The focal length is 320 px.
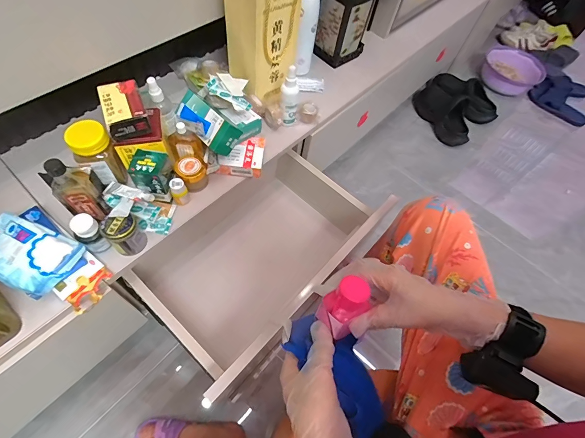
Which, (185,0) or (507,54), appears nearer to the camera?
(185,0)

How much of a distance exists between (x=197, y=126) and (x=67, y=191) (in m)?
0.22

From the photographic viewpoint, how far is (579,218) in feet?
3.71

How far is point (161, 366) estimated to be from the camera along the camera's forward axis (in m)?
0.76

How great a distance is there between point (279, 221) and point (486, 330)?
0.55 meters

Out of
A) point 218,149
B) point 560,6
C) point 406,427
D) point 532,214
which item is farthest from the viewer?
point 560,6

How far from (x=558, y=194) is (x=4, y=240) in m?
1.58

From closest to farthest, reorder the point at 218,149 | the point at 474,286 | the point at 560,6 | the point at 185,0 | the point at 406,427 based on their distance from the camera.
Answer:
the point at 406,427
the point at 474,286
the point at 218,149
the point at 185,0
the point at 560,6

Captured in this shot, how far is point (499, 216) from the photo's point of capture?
1.06m

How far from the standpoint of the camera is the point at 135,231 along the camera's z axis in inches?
19.88

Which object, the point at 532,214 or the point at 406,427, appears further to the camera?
the point at 532,214

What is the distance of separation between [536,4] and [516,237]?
4.527 feet

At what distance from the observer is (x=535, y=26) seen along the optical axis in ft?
5.11

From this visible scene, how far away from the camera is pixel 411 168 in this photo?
114.2 cm

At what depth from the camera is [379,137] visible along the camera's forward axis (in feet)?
4.06

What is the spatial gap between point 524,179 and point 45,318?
141.9 centimetres

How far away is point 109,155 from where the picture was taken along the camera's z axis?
0.54 m

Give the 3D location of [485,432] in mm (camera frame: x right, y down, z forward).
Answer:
(232, 258, 384)

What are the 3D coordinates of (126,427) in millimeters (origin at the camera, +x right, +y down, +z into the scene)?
(-369, 464, 710)

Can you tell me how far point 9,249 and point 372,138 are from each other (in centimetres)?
111.6

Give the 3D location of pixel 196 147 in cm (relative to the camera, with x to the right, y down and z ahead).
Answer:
(-18.1, -13.5, 60.2)

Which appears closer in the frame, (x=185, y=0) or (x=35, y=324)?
(x=35, y=324)

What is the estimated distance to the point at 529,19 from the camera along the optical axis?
5.151ft
